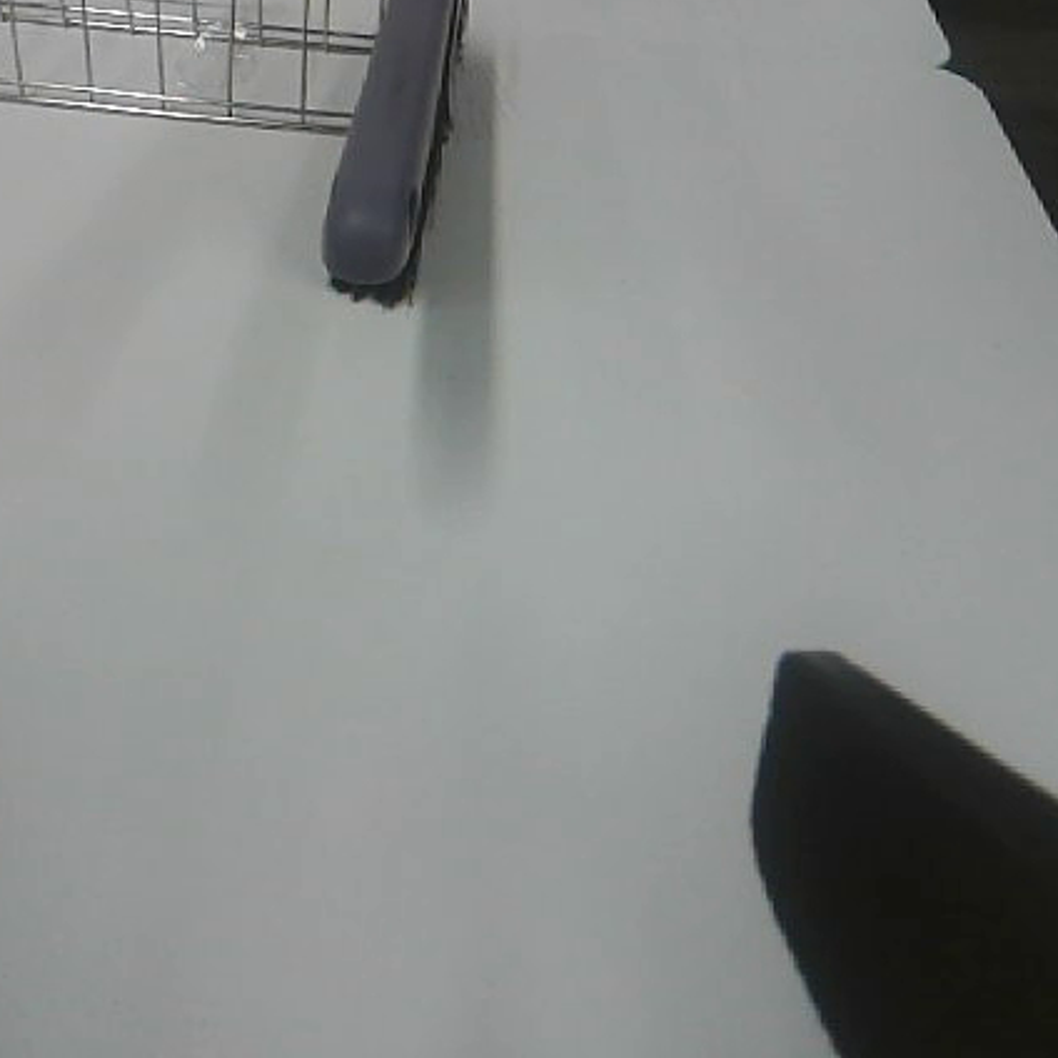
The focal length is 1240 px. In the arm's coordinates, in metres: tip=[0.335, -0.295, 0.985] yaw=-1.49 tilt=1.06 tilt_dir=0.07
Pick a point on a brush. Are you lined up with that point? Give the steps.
Brush: at (393, 113)
Spot straight below the gripper: below the image
Offset right in the image ≈ 0.025 m
Offset up in the image ≈ 0.352 m
Image right, in the arm's axes = (cos(yaw), sin(yaw)) = (cos(-1.49), sin(-1.49)) = (0.081, -0.997)
Image up, in the arm's axes = (-sin(yaw), cos(yaw)) = (0.997, 0.081)
Move = offset right × image right + offset up × image up = 0.025 × (0.081, -0.997) + 0.352 × (0.997, 0.081) = (0.353, 0.004) m
New position = tip + move = (0.335, -0.295) + (0.353, 0.004) = (0.688, -0.291) m
Length of the move = √(0.353² + 0.004²) = 0.353 m
Lined up (within 0.02 m)? 0.353 ≥ 0.02, so no
